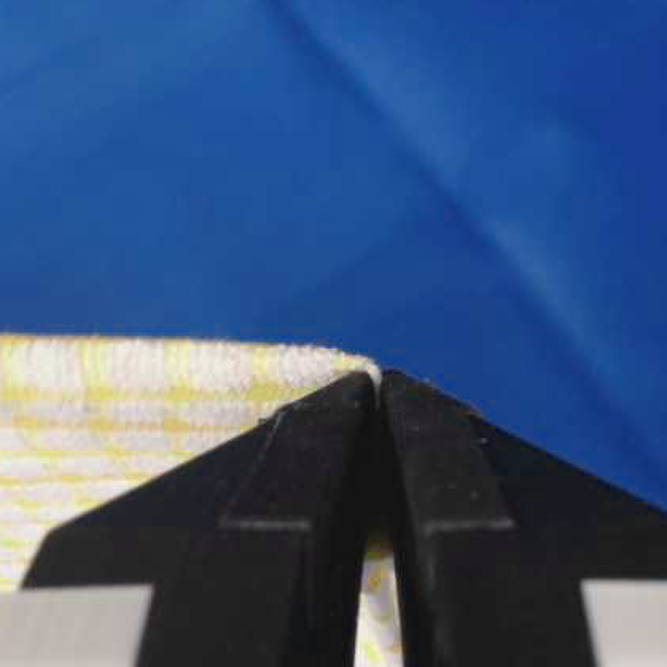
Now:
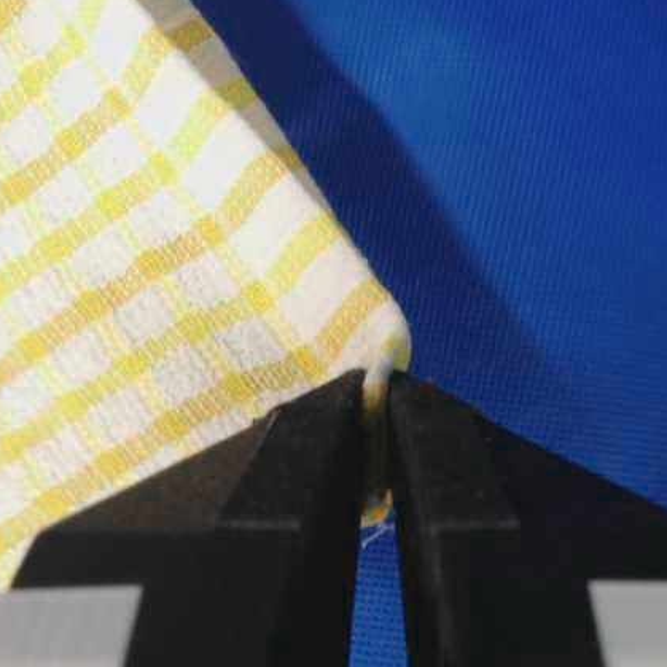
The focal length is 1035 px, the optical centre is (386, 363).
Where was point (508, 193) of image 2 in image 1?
[601, 229]
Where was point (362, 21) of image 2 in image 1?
[513, 135]
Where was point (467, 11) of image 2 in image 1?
[577, 131]
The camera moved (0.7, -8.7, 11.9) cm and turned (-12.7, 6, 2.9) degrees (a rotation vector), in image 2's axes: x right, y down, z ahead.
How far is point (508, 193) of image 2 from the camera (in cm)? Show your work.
In image 1: (601, 229)
Lens distortion: small
Without the rotation = (601, 229) rotated by (12.7, -6, -2.9) degrees = (485, -20)
Disparity in y = -20 - 193 = -213 px
Pixels from centre = -20 - 363 = -383 px
Depth = (focal length × move down - pixels from centre × move ahead) / disparity = (1035 × (-8.7) - (-383) × 11.9) / (-213) = (-9004.5 - (-4557.7)) / (-213) = -4446.8 / (-213) = 20.9 cm
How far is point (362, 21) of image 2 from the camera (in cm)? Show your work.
In image 1: (513, 135)
Lens distortion: small
Without the rotation = (513, 135) rotated by (12.7, -6, -2.9) degrees = (391, -124)
Disparity in y = -124 - 21 = -145 px
Pixels from centre = -124 - 363 = -487 px
Depth = (focal length × move down - pixels from centre × move ahead) / disparity = (1035 × (-8.7) - (-487) × 11.9) / (-145) = (-9004.5 - (-5795.3)) / (-145) = -3209.2 / (-145) = 22.1 cm
